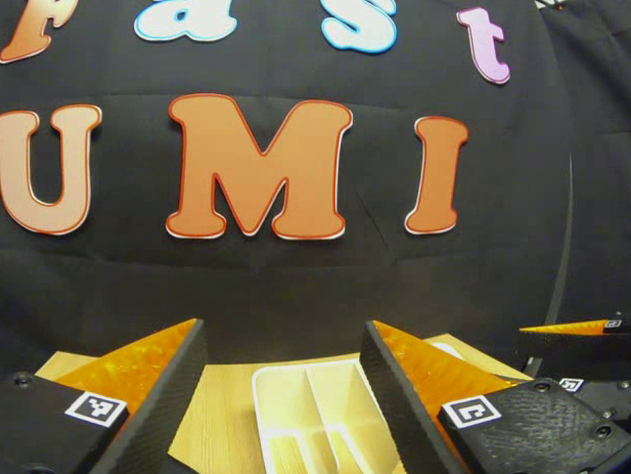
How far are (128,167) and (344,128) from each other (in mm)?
357

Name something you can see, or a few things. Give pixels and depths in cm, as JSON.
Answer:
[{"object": "tabletop", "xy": [221, 439], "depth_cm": 39.7}]

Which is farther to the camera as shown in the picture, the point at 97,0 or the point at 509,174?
the point at 509,174

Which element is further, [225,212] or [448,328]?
[448,328]

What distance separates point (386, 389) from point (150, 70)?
0.541m

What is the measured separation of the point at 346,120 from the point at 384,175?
0.127 metres

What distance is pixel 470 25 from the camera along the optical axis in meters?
0.513

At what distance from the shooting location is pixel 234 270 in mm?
535

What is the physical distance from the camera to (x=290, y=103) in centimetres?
47.6

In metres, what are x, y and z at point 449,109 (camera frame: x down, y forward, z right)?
(-0.268, 0.551, 0.267)

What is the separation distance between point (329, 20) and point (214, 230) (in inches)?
17.84

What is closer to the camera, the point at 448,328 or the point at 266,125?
the point at 266,125

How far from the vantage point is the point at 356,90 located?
496 millimetres

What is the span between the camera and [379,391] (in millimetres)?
105

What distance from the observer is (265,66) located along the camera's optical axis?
44.9 centimetres

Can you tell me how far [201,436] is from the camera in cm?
39.6

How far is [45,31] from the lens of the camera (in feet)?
1.012

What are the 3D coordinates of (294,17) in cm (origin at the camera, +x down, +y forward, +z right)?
(-41.4, 43.4, -2.5)
